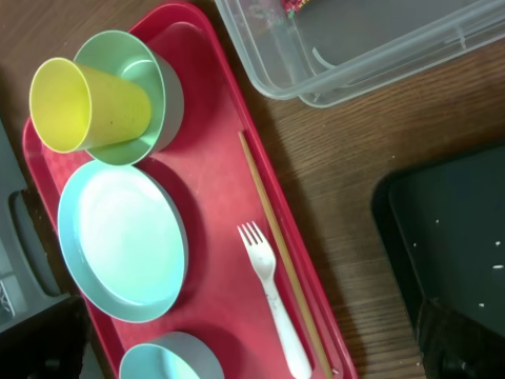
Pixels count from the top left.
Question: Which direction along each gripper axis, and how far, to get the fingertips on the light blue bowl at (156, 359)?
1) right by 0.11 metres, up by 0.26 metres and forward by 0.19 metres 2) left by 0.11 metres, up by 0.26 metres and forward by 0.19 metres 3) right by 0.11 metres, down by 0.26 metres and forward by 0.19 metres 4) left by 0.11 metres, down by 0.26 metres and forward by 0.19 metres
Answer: 4)

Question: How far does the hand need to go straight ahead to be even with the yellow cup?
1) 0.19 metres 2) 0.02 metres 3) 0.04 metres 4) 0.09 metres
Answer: 1)

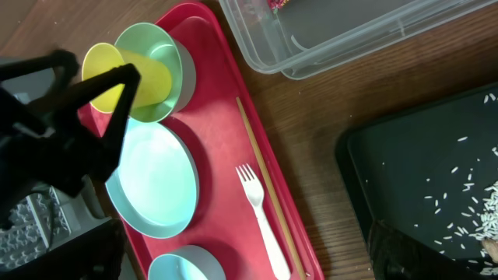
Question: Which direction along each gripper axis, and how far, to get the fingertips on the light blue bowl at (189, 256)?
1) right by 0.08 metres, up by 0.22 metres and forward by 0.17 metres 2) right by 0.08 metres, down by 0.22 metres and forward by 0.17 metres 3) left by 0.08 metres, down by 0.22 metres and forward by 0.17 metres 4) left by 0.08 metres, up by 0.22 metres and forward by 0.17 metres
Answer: 3)

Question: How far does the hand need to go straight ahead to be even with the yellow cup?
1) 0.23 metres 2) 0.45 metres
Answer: 1)

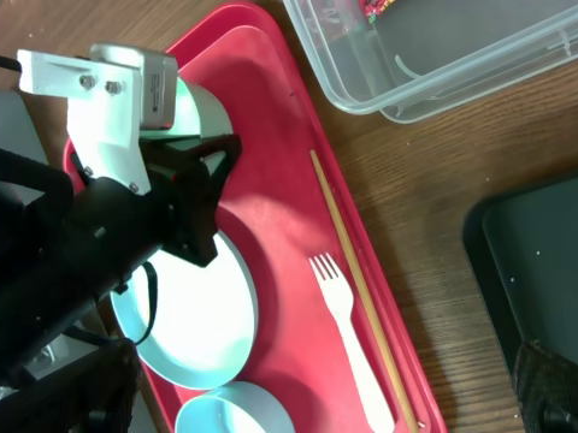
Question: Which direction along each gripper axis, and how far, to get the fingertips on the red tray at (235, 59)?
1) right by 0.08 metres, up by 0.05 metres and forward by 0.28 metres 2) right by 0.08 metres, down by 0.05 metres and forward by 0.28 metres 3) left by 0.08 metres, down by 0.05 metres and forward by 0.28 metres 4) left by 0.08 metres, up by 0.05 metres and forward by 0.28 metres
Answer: 4)

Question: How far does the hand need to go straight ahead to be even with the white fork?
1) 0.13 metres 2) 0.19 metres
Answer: 2)

